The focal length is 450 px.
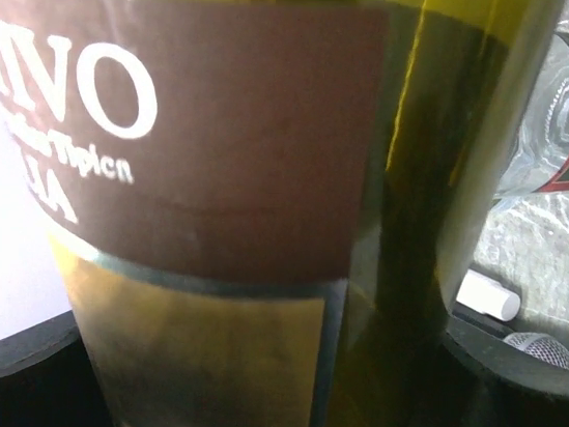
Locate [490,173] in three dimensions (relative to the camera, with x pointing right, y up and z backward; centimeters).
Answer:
(3.0, 0.6, -6.4)

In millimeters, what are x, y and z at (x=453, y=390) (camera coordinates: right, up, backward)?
(33, -34, -84)

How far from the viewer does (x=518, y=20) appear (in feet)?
0.169

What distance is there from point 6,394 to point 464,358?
0.077m

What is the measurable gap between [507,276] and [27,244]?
623mm

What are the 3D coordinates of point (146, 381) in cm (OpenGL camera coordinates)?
(-2.1, -2.6, -6.9)

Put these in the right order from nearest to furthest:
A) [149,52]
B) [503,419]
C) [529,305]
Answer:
[149,52] → [503,419] → [529,305]

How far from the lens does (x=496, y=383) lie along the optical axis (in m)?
0.067

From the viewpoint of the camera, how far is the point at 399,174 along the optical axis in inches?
2.09

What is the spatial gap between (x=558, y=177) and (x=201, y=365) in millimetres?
228

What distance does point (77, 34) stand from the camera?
0.150 ft

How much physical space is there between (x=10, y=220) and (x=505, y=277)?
62.9 cm

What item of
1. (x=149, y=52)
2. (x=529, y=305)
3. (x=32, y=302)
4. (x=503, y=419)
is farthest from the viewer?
(x=32, y=302)

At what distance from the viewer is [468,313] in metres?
0.394

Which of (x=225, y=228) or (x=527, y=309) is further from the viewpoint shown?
(x=527, y=309)

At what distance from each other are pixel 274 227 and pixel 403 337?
34mm

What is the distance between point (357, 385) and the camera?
0.225 feet

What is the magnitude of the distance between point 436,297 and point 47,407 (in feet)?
0.228

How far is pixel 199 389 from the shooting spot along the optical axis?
6.5 cm

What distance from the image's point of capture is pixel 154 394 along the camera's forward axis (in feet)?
0.227

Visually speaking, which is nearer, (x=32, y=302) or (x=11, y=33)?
(x=11, y=33)

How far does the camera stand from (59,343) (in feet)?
0.282
